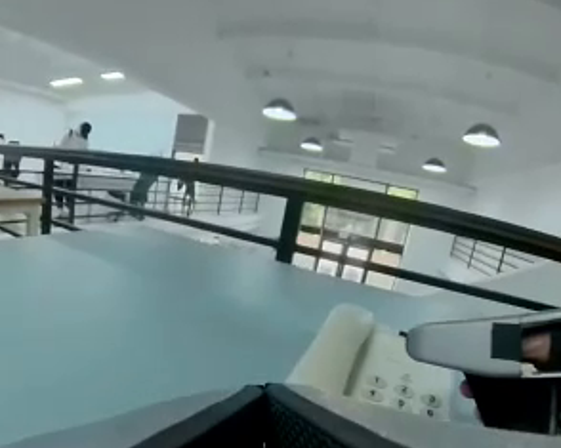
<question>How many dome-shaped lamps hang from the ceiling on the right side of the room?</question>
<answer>Four lamps</answer>
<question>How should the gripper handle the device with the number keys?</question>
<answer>Hold it gently by the sides of its casing so that no keys get pressed.</answer>
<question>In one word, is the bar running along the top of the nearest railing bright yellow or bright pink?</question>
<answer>Black</answer>
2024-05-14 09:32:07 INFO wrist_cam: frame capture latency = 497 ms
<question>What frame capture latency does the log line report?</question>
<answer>The log line reports a frame capture latency of 497 ms.</answer>
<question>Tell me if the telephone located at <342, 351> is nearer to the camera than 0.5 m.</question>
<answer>Yes</answer>
